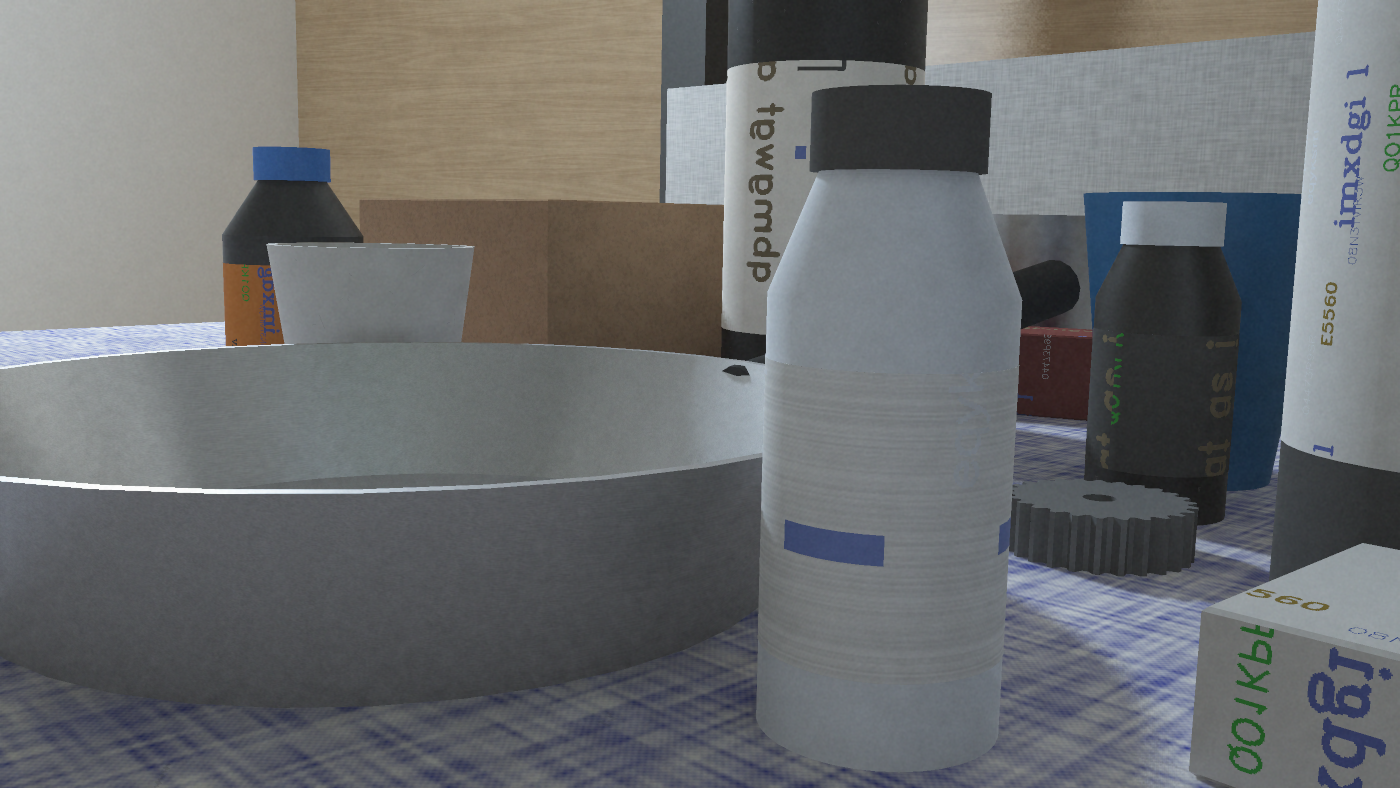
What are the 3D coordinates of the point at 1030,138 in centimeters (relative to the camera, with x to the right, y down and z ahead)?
(27.1, -20.9, 101.5)

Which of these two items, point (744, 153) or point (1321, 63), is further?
point (744, 153)

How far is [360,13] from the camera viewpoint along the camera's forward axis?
3760 mm

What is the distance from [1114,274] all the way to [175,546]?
286 mm

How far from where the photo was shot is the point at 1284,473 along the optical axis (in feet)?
0.945

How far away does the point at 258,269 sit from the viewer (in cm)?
48.4

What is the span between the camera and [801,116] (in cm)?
51.7

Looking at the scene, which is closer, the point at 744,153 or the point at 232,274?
the point at 232,274

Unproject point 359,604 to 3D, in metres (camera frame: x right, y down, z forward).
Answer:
(-0.058, 0.036, 0.211)

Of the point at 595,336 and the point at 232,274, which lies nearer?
the point at 232,274

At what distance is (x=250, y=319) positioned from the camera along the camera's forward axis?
48.8cm

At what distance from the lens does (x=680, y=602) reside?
0.806ft

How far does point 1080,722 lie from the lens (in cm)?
22.5

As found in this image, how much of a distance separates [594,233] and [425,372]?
19.3 cm

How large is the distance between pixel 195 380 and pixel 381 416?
5.9 cm

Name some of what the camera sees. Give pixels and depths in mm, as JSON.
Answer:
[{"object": "gear", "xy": [1102, 527], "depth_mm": 318}]

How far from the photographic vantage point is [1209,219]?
0.369 metres

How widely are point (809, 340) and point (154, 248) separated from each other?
356.3cm
